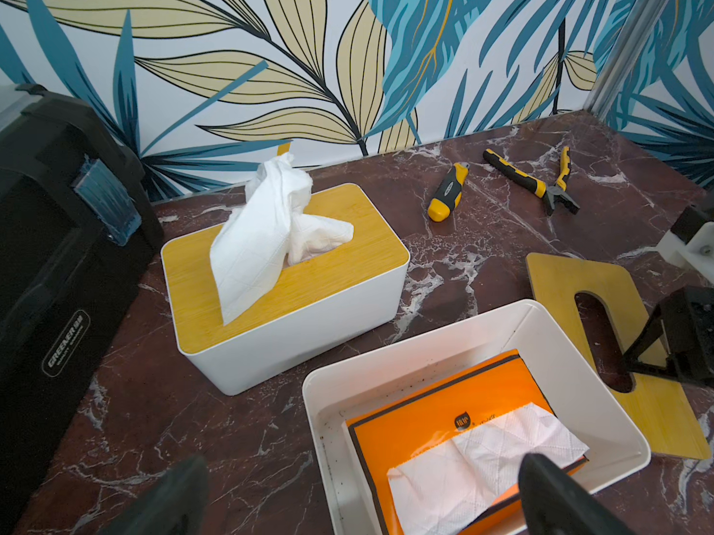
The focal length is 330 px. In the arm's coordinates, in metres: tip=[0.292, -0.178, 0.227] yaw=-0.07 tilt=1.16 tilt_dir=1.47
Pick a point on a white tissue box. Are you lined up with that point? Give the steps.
White tissue box: at (335, 295)
Where the gripper would land if it went straight down: (348, 533)
Gap right in the image ≈ -0.017 m
Gap up in the image ≈ 0.152 m
Image right, in the arm's axes = (cos(yaw), sin(yaw)) = (cos(-0.07), sin(-0.07)) = (0.998, -0.070)
Image up, in the arm's axes = (-sin(yaw), cos(yaw)) = (0.070, 0.998)
Move = gap right · image right + gap up · image up = -0.017 · (0.998, -0.070) + 0.152 · (0.070, 0.998) = (-0.006, 0.153) m
Goal = tip + move = (0.292, -0.178) + (-0.006, 0.153) = (0.286, -0.025) m
Length of the move = √((-0.006)² + 0.153²) = 0.153 m
Lined up (within 0.02 m)? 0.153 ≥ 0.02, so no
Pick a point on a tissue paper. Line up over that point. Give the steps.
Tissue paper: at (455, 479)
Where the gripper would land if it went straight down: (348, 533)
Gap right in the image ≈ 0.068 m
Gap up in the image ≈ 0.021 m
Image right, in the arm's axes = (cos(yaw), sin(yaw)) = (cos(-0.07), sin(-0.07)) = (0.998, -0.070)
Image up, in the arm's axes = (-sin(yaw), cos(yaw)) = (0.070, 0.998)
Move = gap right · image right + gap up · image up = 0.068 · (0.998, -0.070) + 0.021 · (0.070, 0.998) = (0.069, 0.016) m
Goal = tip + move = (0.292, -0.178) + (0.069, 0.016) = (0.361, -0.162) m
Length of the move = √(0.069² + 0.016²) = 0.071 m
Lined up to begin with (within 0.02 m)? 0.071 ≥ 0.02, so no
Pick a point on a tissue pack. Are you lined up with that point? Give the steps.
Tissue pack: at (399, 431)
Where the gripper would land if it went straight down: (348, 533)
Gap right in the image ≈ 0.034 m
Gap up in the image ≈ 0.050 m
Image right, in the arm's axes = (cos(yaw), sin(yaw)) = (cos(-0.07), sin(-0.07)) = (0.998, -0.070)
Image up, in the arm's axes = (-sin(yaw), cos(yaw)) = (0.070, 0.998)
Move = gap right · image right + gap up · image up = 0.034 · (0.998, -0.070) + 0.050 · (0.070, 0.998) = (0.037, 0.048) m
Goal = tip + move = (0.292, -0.178) + (0.037, 0.048) = (0.329, -0.130) m
Length of the move = √(0.037² + 0.048²) = 0.061 m
Lined up (within 0.02 m)? 0.061 ≥ 0.02, so no
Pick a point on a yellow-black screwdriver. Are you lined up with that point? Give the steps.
Yellow-black screwdriver: at (448, 194)
Where the gripper would land if it went straight down: (348, 533)
Gap right in the image ≈ 0.138 m
Gap up in the image ≈ 0.377 m
Image right, in the arm's axes = (cos(yaw), sin(yaw)) = (cos(-0.07), sin(-0.07)) = (0.998, -0.070)
Image up, in the arm's axes = (-sin(yaw), cos(yaw)) = (0.070, 0.998)
Move = gap right · image right + gap up · image up = 0.138 · (0.998, -0.070) + 0.377 · (0.070, 0.998) = (0.164, 0.367) m
Goal = tip + move = (0.292, -0.178) + (0.164, 0.367) = (0.456, 0.189) m
Length of the move = √(0.164² + 0.367²) = 0.402 m
Lined up (within 0.02 m)? 0.402 ≥ 0.02, so no
